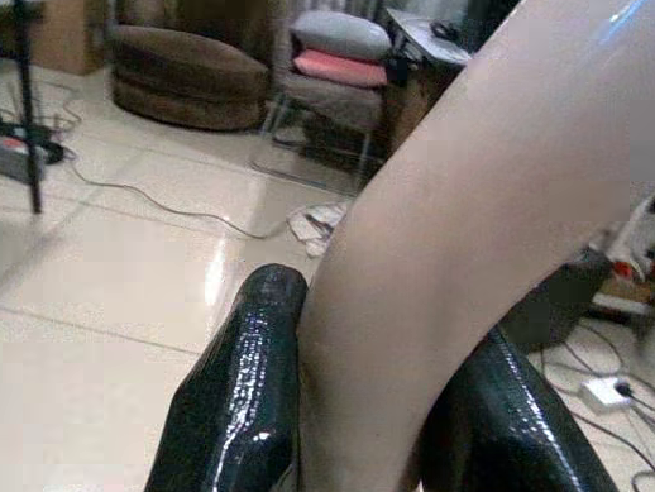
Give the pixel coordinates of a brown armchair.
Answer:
(186, 44)

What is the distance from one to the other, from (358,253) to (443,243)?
1.1 cm

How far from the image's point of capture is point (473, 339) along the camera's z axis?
0.064 m

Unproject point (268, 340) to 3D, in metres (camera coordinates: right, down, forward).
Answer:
(-0.008, 0.013, 0.069)

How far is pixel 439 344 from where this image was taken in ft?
0.206

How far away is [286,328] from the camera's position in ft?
0.238

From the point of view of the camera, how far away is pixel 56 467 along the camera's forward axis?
2.830ft

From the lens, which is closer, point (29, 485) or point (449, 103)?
point (449, 103)

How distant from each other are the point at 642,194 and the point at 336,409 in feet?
0.157

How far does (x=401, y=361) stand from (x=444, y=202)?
0.020 m

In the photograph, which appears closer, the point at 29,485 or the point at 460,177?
the point at 460,177

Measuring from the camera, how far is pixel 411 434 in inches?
2.71

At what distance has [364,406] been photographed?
6.8 cm

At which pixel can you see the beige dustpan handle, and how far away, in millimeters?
(471, 180), 59 millimeters

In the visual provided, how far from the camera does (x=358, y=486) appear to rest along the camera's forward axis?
73 millimetres

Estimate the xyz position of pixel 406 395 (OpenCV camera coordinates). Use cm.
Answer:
(1.0, 1.9, 6.6)

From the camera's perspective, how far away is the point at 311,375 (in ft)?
0.234

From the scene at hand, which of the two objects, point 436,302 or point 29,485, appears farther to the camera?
point 29,485
